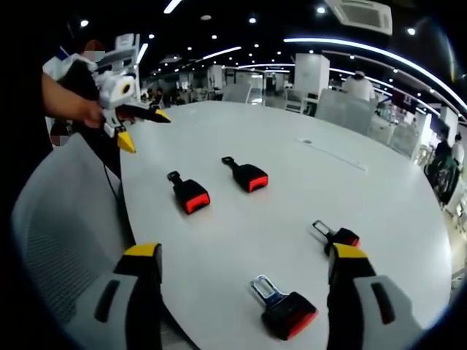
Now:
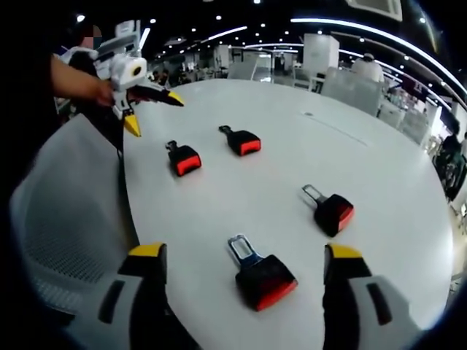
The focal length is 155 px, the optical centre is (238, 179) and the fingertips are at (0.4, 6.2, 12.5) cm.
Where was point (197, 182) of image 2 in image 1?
[207, 221]
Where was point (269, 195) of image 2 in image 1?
[281, 233]
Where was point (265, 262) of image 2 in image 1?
[289, 299]
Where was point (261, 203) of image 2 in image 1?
[275, 242]
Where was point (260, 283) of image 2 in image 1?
[287, 319]
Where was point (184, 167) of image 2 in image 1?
[193, 205]
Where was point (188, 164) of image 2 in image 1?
[197, 202]
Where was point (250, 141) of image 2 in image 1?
[258, 177]
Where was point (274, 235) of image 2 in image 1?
[291, 272]
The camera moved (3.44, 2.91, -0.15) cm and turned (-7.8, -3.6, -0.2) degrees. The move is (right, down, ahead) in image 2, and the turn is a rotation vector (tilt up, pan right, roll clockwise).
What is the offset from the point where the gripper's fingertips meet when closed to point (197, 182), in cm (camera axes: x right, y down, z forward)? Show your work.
In image 1: (207, 221)
Lens distortion: small
With the camera's turn undone = (207, 221) rotated by (7.8, 3.6, 0.2) degrees = (218, 199)
Parallax in x = 218 - 197 = 21 px
Pixels from centre = 218 - 238 = -20 px
Depth = (focal length * move right - pixels from centre * move ahead) / parallax = (155 * 3.44 - (-20) * (-0.15)) / 21 = (533.2 - 3) / 21 = 530.2 / 21 = 25.2 cm
Right of the camera ≈ -6.9 cm
Down from the camera ≈ 0.6 cm
Offset = (right, down, depth) - fingertips = (-6.9, 0.6, 25.2) - (0.4, 6.2, 12.5) = (-7.3, -5.6, 12.7) cm
Between the fingers? no
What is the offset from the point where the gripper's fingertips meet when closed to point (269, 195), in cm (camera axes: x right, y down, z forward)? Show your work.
In image 1: (281, 233)
Lens distortion: too large to triangulate
Depth ≈ 22.7 cm
Right of the camera = (x - centre x) * depth / focal length = (269 - 238) * 22.7 / 155 = 4.5 cm
Down from the camera = (y - centre y) * depth / focal length = (195 - 179) * 22.7 / 155 = 2.3 cm
Offset = (right, down, depth) - fingertips = (4.5, 2.3, 22.7) - (0.4, 6.2, 12.5) = (4.1, -3.9, 10.2) cm
Between the fingers? no
